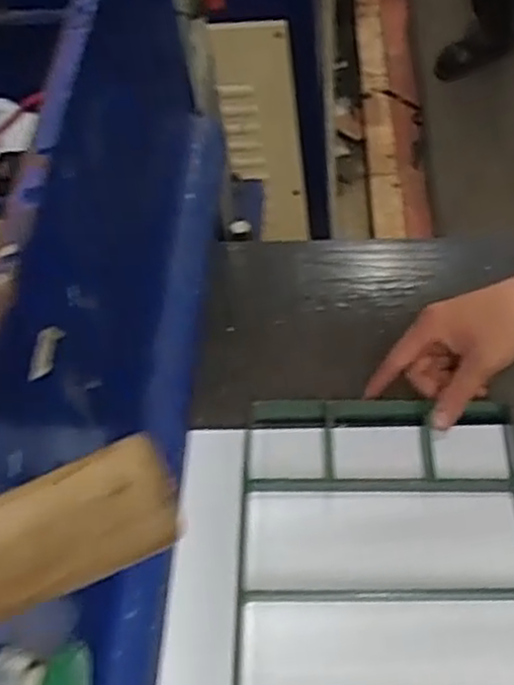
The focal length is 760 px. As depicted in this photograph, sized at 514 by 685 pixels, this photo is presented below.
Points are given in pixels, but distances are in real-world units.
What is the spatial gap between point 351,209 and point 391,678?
1.727 meters

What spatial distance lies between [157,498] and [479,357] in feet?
1.337

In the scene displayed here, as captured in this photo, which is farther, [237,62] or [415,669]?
[237,62]

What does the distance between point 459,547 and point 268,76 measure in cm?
104.8

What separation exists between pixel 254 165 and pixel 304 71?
0.198 m

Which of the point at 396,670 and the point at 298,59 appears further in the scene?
the point at 298,59

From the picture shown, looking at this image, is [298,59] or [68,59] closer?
[68,59]

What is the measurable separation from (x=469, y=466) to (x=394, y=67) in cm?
211.7

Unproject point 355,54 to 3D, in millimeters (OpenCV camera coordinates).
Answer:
(329, -948, 2551)

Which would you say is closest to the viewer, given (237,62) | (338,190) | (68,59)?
(68,59)

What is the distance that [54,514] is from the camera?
0.198 m

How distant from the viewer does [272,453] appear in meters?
0.612

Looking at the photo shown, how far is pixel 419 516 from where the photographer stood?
54.6 cm

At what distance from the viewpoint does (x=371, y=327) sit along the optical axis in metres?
0.682

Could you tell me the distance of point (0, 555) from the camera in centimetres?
19.6

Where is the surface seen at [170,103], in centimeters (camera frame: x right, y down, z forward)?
(-6.4, -18.0, 59.6)

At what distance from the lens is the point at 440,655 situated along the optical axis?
49.1 centimetres

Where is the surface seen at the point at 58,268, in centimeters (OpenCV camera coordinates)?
(-8.7, -3.2, 34.5)

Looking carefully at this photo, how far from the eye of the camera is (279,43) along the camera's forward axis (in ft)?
4.316

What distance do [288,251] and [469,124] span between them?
5.812ft

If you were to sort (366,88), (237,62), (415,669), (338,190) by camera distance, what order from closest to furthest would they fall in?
(415,669), (237,62), (338,190), (366,88)

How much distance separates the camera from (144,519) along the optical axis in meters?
0.198

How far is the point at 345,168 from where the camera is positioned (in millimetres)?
2375
